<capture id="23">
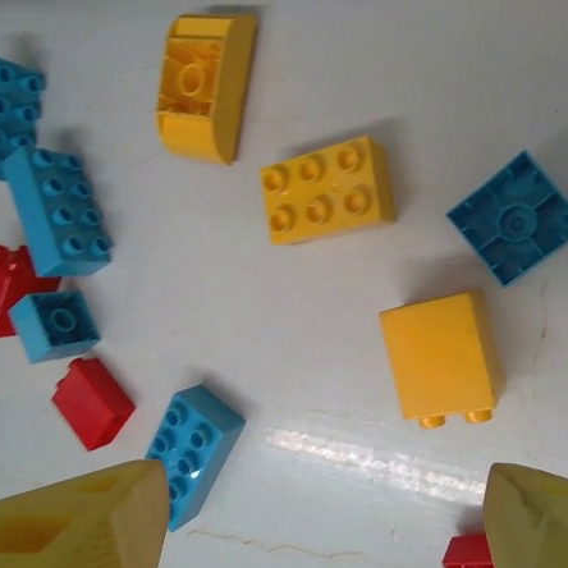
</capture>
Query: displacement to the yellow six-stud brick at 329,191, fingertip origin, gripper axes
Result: Right 1 mm, up 26 mm, forward 121 mm
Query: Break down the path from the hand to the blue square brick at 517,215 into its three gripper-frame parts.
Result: Right 64 mm, up 24 mm, forward 96 mm
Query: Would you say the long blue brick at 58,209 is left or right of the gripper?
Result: Left
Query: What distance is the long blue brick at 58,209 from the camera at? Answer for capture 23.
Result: Approx. 244 mm
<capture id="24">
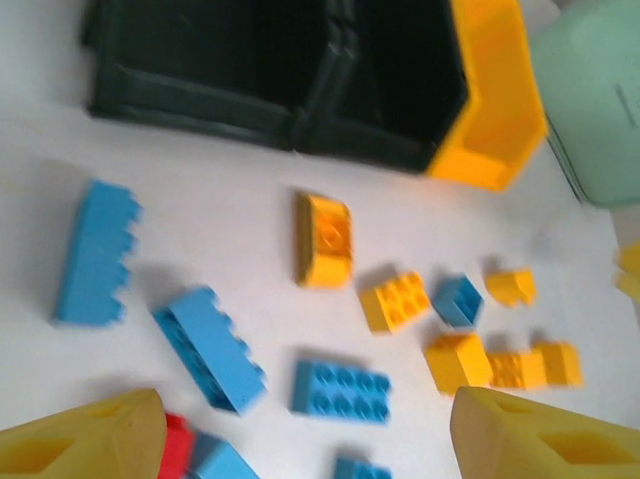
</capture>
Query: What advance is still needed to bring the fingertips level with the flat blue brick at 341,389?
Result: Approx. 123 mm
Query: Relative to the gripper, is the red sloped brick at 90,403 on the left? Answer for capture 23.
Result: Yes
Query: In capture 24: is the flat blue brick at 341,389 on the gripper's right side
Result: Yes
